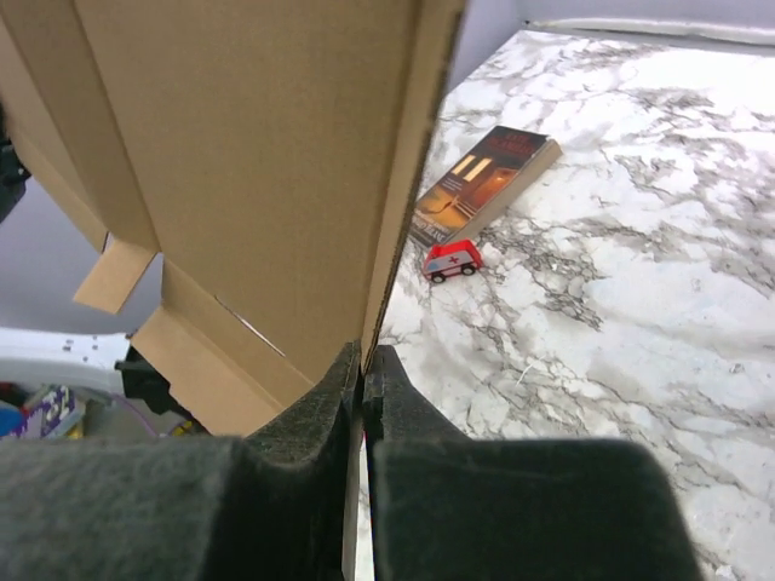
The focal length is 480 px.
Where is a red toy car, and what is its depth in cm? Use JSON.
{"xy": [453, 259], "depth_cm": 53.2}
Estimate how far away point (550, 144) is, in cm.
55.8
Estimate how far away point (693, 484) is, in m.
0.31
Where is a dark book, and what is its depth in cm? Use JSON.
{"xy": [475, 193], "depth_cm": 59.2}
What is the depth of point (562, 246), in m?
0.49
